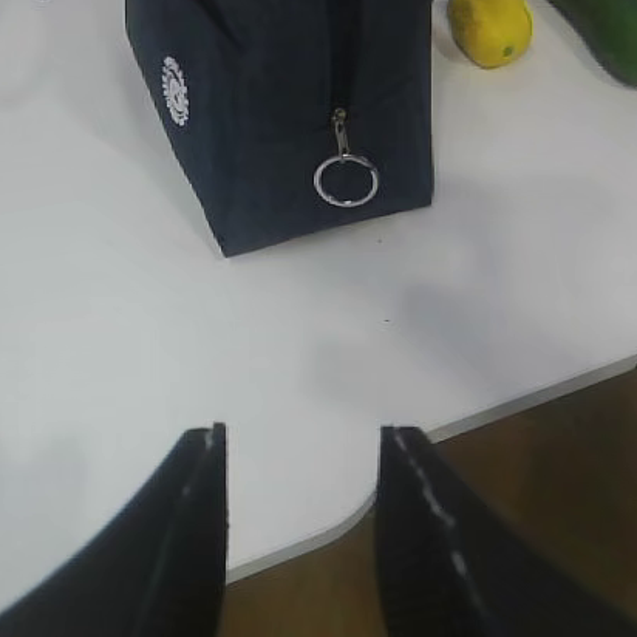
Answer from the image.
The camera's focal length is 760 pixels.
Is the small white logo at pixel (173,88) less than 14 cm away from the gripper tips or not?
no
